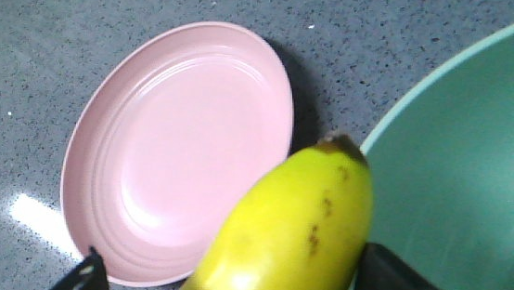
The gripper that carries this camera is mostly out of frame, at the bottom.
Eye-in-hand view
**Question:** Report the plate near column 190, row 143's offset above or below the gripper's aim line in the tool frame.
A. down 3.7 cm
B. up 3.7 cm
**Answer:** A. down 3.7 cm

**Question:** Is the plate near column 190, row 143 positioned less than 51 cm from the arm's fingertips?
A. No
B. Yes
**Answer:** B. Yes

